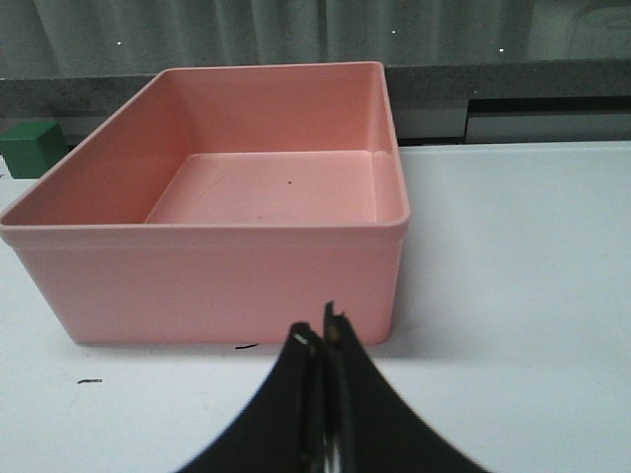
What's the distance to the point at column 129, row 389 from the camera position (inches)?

11.9

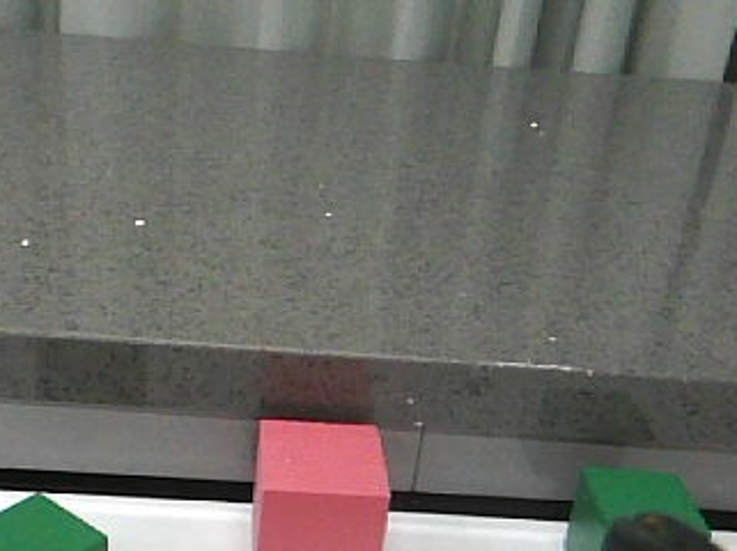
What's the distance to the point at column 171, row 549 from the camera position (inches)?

21.7

